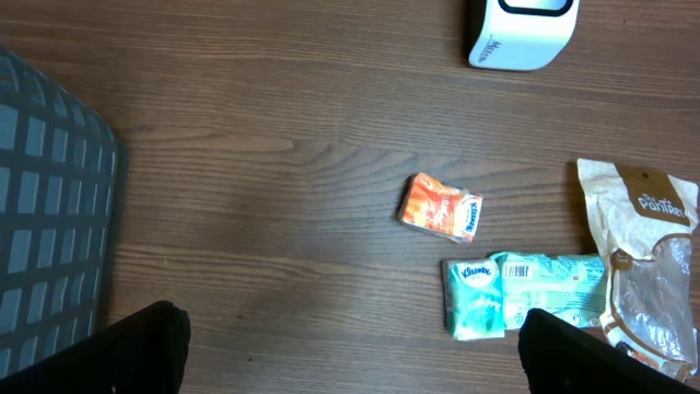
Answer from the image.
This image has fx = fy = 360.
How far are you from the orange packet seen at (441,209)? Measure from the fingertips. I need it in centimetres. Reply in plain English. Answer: 26.8 cm in a straight line.
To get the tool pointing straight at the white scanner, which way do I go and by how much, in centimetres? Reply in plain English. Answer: Just 16.4 cm to the right and 6.2 cm up.
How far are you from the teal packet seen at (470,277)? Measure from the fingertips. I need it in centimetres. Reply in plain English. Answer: I estimate 27.9 cm.
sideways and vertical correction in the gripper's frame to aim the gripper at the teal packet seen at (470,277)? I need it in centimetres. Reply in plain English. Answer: The in-plane displacement from the gripper axis to the teal packet seen at (470,277) amounts to 11.6 cm to the right and 14.9 cm down.
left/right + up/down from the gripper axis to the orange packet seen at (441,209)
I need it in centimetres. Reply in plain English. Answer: Aligning the claw with the orange packet seen at (441,209) in the tool frame takes 8.7 cm to the right and 9.0 cm down.
